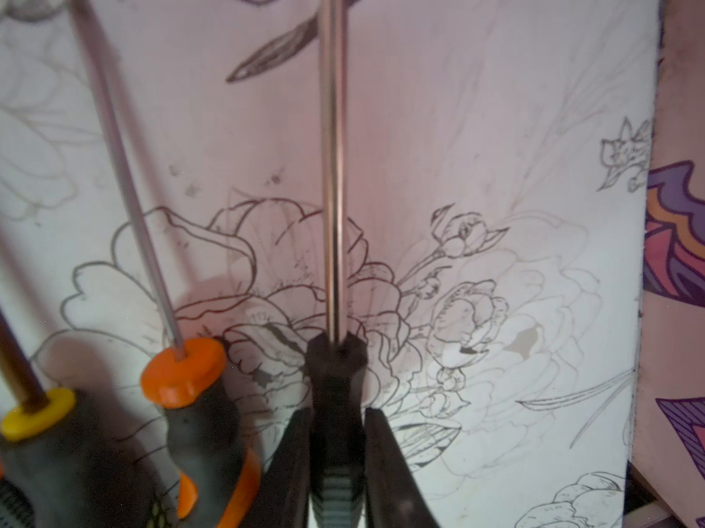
1. What's the distance to the spot at (115, 356) from the camera position (mm)?
Depth: 80 mm.
2. What's the z-distance of the spot at (186, 110) from the camera (mm)?
Looks like 63 mm.
3. What is the depth value of the spot at (93, 410) (mm)?
The depth is 78 mm.
4. Tell me the distance between the camera and the spot at (398, 21). (Unit: mm)
Around 66 mm.
5. Depth to the spot at (544, 348), please. (Unit: mm)
Estimated at 116 mm.
6. Find the distance between the spot at (459, 36) and the camera. (Unit: mm)
70 mm from the camera.
7. Depth estimate for the spot at (600, 117), please. (Unit: mm)
The depth is 86 mm.
8. I'm wondering how far the spot at (186, 110) is from the spot at (93, 410). (Unit: mm)
~78 mm
